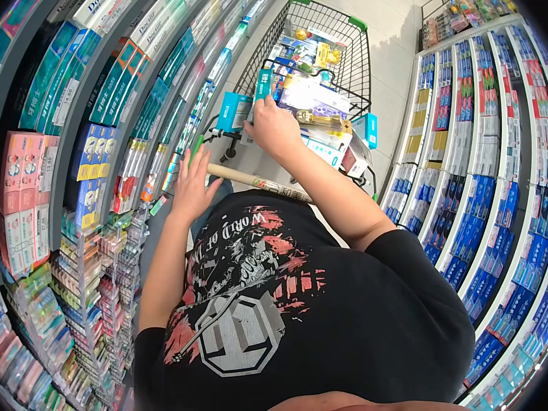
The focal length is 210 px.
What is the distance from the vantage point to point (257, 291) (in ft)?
0.792

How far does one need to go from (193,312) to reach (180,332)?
36 mm

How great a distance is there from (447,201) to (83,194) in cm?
170.7

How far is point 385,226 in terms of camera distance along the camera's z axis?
0.341m

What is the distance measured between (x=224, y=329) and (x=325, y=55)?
1116mm

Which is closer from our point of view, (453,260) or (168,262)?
(168,262)

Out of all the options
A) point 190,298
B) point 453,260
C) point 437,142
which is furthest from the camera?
point 437,142

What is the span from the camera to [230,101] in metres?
0.506

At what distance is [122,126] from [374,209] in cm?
69.6

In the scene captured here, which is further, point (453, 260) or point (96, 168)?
point (453, 260)

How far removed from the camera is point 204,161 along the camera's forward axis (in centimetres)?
46.7

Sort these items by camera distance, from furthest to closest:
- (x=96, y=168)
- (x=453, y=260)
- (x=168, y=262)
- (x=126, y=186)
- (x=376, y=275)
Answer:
1. (x=453, y=260)
2. (x=126, y=186)
3. (x=96, y=168)
4. (x=168, y=262)
5. (x=376, y=275)

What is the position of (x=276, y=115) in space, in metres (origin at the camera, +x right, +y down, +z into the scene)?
(0.005, -0.163, 0.358)

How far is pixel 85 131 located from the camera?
0.341 m

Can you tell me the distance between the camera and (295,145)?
35.7 centimetres

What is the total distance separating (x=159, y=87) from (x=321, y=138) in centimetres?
60.2

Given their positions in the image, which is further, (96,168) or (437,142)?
(437,142)

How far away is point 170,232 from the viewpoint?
39.2cm

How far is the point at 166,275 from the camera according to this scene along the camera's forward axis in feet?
1.144

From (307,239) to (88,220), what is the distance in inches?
24.99

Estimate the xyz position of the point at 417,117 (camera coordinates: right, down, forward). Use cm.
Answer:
(120.2, -72.5, 133.5)

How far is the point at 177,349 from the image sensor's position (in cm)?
19.1

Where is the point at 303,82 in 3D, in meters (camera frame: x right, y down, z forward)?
(0.087, -0.345, 0.518)
